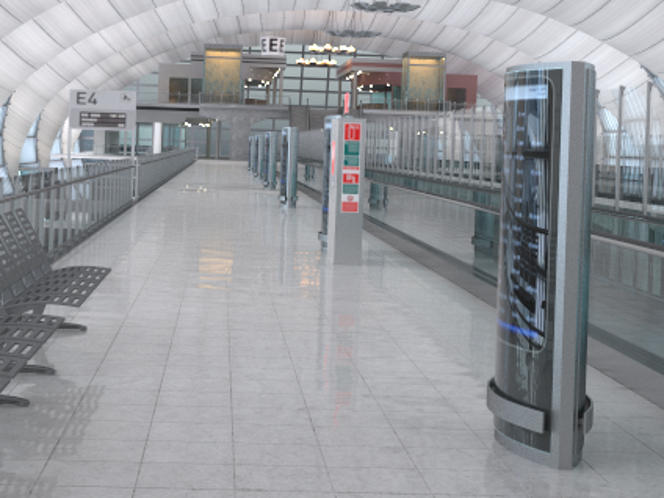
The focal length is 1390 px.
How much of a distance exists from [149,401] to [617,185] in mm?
8250

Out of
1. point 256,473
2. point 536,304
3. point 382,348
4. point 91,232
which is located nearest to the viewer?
point 256,473

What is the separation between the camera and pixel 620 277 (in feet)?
31.0

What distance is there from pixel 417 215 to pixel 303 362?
32.2ft

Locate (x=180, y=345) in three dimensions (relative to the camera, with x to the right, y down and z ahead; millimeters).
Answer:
(-1077, 680, 9942)

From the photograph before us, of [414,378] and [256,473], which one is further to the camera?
[414,378]

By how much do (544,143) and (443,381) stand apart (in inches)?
105

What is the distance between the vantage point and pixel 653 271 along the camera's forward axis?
8.73 m

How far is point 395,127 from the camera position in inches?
1331

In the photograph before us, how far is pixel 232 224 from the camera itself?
24838mm

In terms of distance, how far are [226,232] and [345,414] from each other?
15.1 m

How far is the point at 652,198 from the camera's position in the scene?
539 inches

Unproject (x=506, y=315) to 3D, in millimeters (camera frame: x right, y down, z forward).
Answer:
(858, 323, 6917)

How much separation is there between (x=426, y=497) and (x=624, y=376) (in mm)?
3390

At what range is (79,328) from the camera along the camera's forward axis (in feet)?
34.5

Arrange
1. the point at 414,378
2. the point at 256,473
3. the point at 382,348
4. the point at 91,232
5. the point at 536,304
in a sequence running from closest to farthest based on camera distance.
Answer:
the point at 256,473, the point at 536,304, the point at 414,378, the point at 382,348, the point at 91,232

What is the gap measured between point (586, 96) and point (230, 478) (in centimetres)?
237

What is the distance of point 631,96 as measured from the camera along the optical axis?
14404 mm

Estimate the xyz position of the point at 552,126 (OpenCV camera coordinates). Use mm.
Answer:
(1027, -576, 6496)

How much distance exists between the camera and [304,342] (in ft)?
34.0

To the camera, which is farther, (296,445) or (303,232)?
(303,232)

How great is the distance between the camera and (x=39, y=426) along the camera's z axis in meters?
6.99

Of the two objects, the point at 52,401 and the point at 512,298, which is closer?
the point at 512,298
